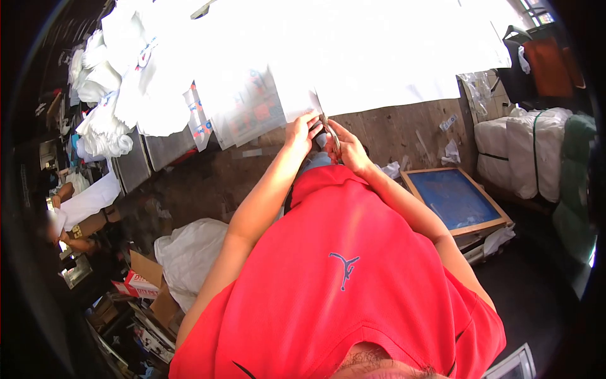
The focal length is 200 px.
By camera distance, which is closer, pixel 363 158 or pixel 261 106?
pixel 363 158

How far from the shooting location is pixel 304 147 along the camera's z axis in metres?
0.454

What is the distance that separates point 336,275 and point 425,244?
143 mm

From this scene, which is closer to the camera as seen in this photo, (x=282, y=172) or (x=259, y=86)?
(x=282, y=172)

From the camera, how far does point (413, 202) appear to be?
0.364 meters

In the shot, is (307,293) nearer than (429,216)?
Yes

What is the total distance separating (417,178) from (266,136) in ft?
3.782

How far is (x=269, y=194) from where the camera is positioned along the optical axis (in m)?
0.401

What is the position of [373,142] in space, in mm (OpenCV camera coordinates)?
(487, -300, 1276)

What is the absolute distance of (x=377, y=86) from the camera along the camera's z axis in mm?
486

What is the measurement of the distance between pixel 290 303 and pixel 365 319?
0.079m

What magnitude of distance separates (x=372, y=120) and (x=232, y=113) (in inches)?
37.99

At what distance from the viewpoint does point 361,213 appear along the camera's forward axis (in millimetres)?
306

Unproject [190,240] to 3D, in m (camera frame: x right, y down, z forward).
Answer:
(-0.738, 0.358, 1.076)

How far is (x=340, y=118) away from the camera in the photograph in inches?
49.94

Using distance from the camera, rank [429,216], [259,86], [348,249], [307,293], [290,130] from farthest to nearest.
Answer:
[259,86] > [290,130] > [429,216] > [348,249] > [307,293]

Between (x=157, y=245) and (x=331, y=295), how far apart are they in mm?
1352

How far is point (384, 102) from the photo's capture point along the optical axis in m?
0.486

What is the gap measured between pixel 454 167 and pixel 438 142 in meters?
0.235

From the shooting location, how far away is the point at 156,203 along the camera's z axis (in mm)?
1883

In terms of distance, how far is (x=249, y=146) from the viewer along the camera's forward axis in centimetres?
144.3

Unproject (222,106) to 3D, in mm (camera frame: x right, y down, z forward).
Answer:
(-289, -280, 612)

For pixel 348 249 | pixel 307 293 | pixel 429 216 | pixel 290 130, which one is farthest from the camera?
pixel 290 130
